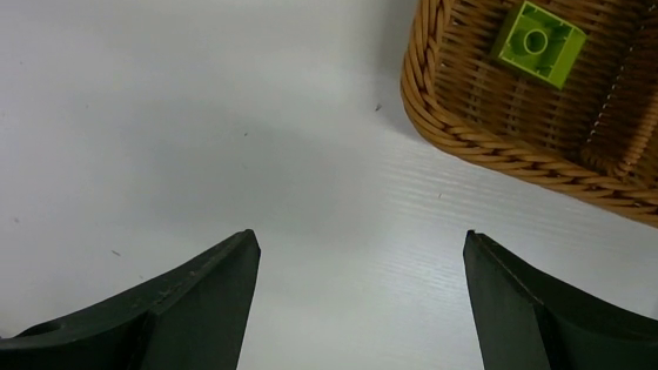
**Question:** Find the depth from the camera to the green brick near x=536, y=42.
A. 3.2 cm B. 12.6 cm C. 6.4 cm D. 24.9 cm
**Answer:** D.

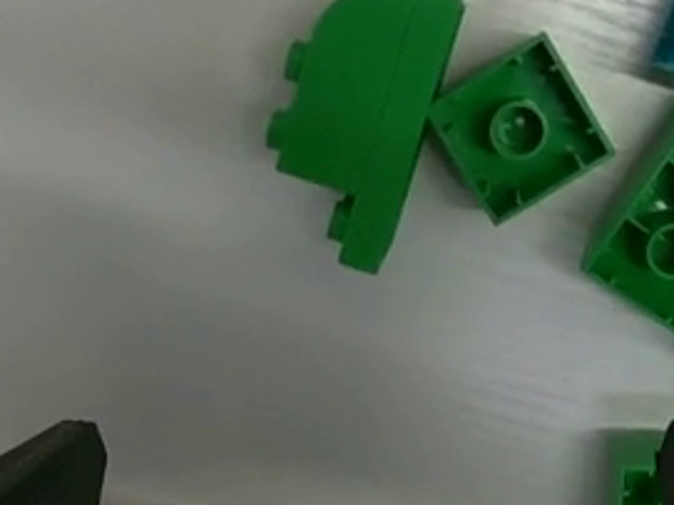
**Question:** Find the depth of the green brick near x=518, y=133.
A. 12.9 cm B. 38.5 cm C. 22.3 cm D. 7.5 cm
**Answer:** C.

